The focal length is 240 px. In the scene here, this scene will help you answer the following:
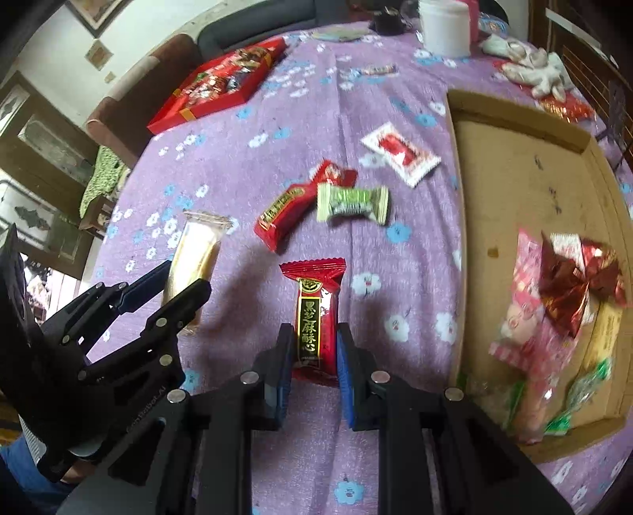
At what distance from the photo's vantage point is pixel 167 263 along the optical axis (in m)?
0.162

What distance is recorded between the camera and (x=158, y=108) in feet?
3.256

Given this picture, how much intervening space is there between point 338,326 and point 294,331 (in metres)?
0.021

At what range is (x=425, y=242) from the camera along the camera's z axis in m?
0.168

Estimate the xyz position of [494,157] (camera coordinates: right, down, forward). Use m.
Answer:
(0.170, -0.104, 0.167)

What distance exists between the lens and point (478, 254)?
0.150 m

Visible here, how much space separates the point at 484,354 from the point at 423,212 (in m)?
0.116

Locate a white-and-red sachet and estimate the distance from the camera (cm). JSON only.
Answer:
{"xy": [400, 157], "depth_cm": 19.0}

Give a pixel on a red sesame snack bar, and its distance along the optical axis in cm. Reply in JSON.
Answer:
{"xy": [316, 312], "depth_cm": 11.6}

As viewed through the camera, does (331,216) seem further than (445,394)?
Yes

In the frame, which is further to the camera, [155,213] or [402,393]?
[155,213]

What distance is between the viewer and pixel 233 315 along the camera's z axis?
0.197 meters

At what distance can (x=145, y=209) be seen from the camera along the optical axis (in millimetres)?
305

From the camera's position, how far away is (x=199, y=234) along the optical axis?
0.163m

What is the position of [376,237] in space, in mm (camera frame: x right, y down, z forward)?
(48, -22, 182)

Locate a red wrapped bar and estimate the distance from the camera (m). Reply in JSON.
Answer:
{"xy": [284, 209], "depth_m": 0.196}

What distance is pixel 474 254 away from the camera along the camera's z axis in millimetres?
151

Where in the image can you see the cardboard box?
[514,166]

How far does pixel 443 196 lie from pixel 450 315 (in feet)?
0.313

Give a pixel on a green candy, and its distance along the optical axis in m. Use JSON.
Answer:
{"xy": [352, 202], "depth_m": 0.177}

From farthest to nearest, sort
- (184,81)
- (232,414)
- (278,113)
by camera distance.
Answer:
(184,81), (278,113), (232,414)

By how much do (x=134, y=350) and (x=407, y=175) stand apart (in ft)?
0.759
